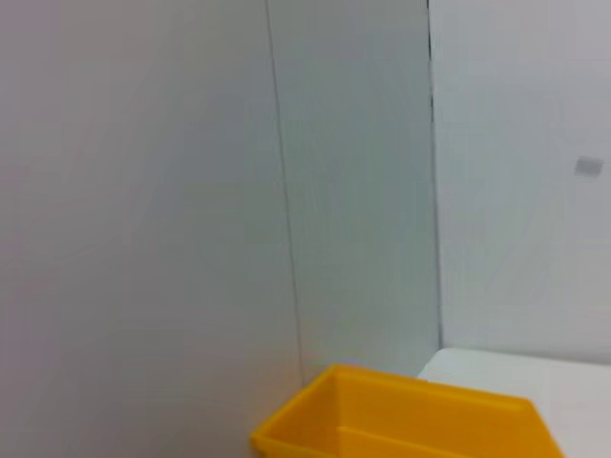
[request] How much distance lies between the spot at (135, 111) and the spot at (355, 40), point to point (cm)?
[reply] Roughly 32.6 centimetres.
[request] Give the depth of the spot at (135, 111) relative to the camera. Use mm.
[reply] Roughly 347 millimetres.
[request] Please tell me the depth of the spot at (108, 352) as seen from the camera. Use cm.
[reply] Roughly 33.8 centimetres.
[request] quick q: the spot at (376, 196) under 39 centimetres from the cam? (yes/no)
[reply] No.
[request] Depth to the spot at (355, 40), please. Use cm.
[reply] Roughly 60.4 centimetres.
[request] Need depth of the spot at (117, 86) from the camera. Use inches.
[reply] Roughly 13.2 inches.
